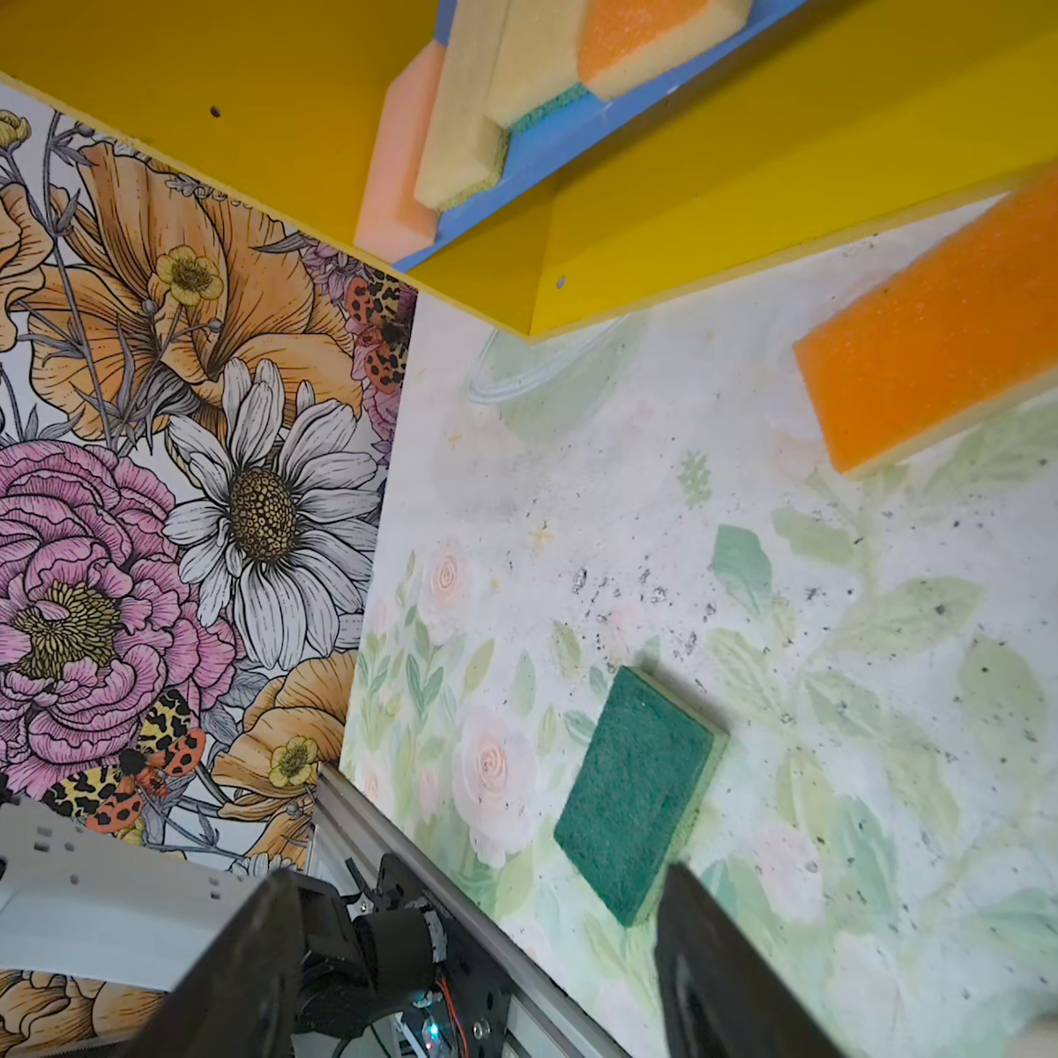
I'd like the distance from the camera to the green sponge seen at x=654, y=751. Answer in cm. 32.5
Tell me the width of the green sponge seen at x=654, y=751 in the real world. Answer in cm. 7.1
Work out how long the green sponge seen at x=654, y=751 is. Answer in cm. 11.6
